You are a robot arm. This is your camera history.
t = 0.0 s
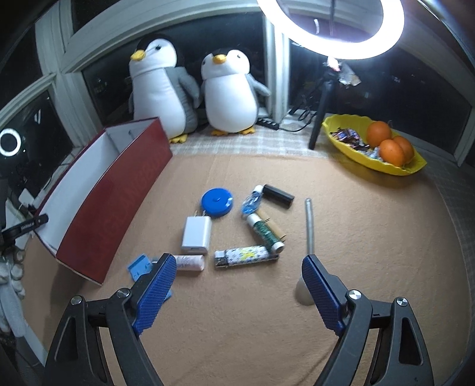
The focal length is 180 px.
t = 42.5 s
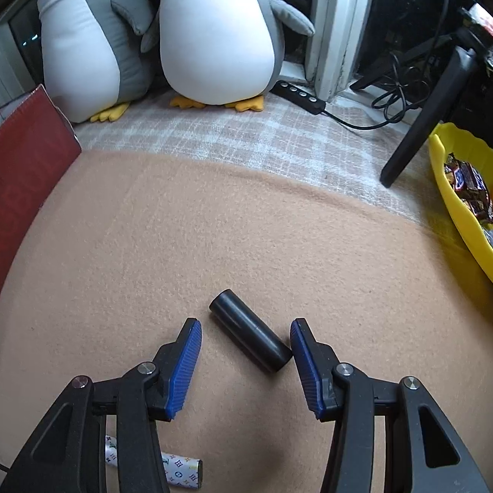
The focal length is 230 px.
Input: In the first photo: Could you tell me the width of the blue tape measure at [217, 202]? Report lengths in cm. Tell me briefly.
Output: Probably around 5.1 centimeters.
